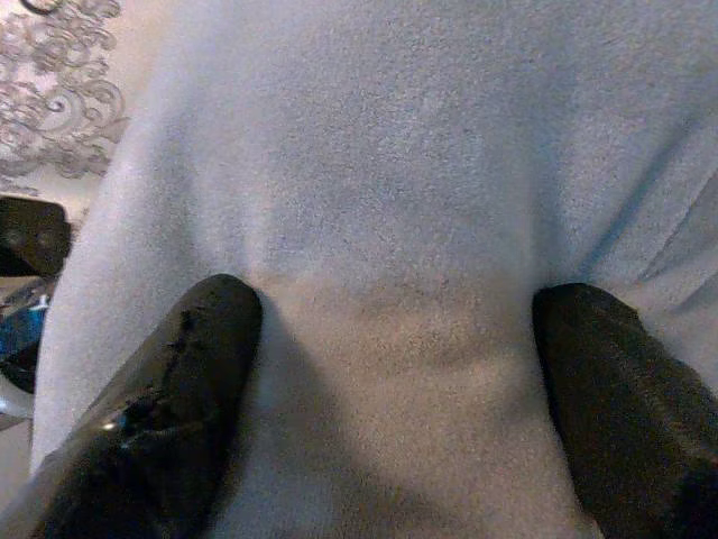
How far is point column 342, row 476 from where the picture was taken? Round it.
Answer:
8 cm or so.
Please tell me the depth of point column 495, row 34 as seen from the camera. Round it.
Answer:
Approximately 8 cm.
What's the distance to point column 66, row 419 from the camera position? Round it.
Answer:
The camera is 10 cm from point column 66, row 419.
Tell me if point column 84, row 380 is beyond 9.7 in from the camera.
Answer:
No.
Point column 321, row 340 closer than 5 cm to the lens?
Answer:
No.
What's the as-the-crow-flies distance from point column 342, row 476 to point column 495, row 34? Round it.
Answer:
About 8 cm.
